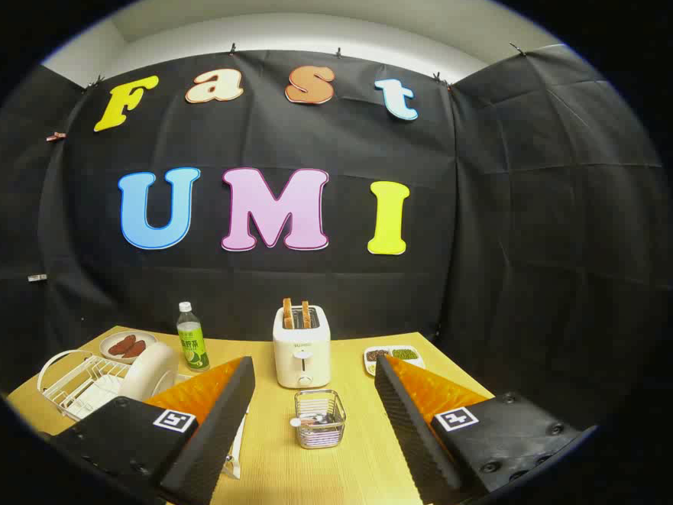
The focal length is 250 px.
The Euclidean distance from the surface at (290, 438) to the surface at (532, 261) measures 0.958 metres.
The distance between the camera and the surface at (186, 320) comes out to 0.478 metres.
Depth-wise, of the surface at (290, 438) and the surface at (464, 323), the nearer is the surface at (290, 438).
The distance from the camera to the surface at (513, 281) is 0.777 metres.
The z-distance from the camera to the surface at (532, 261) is 0.716 metres.
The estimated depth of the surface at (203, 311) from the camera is 0.725 metres.
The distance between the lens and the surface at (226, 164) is 0.710 metres.
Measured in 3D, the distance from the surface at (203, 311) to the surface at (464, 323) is 1.023 metres.
